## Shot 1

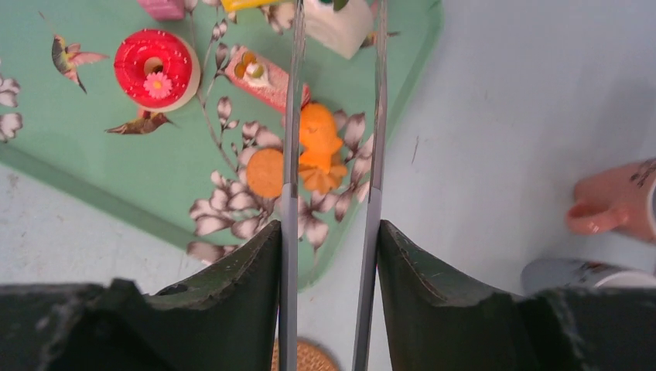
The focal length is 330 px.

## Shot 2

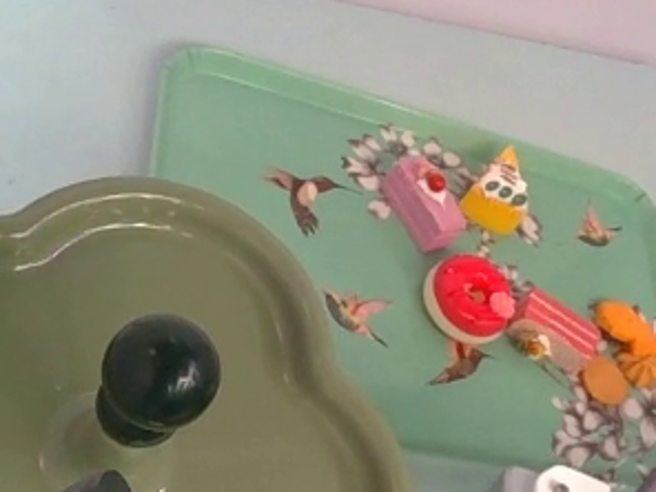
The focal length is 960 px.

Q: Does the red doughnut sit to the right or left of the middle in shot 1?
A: left
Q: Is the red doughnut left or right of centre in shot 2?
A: right
